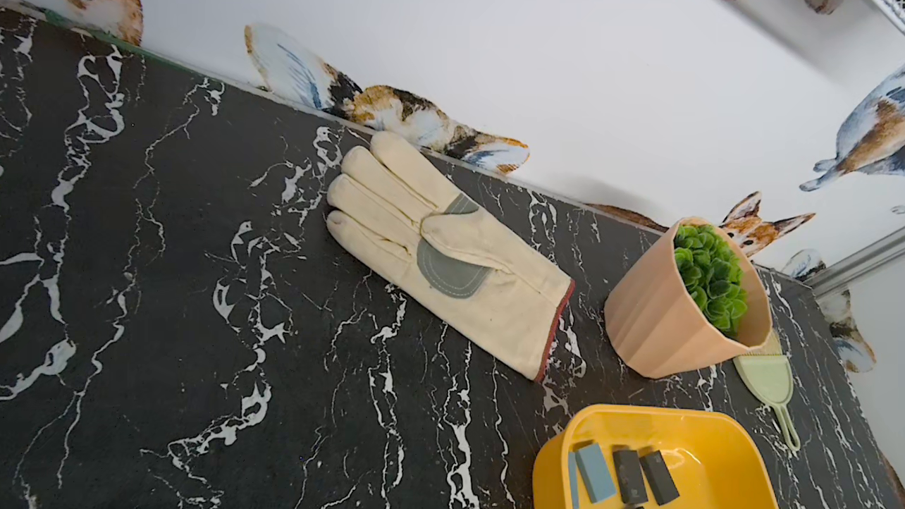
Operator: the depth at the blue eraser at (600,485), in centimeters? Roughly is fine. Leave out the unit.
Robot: 41
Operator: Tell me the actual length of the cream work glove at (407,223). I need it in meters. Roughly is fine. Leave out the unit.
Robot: 0.24
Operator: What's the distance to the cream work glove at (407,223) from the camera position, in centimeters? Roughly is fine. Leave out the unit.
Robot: 43
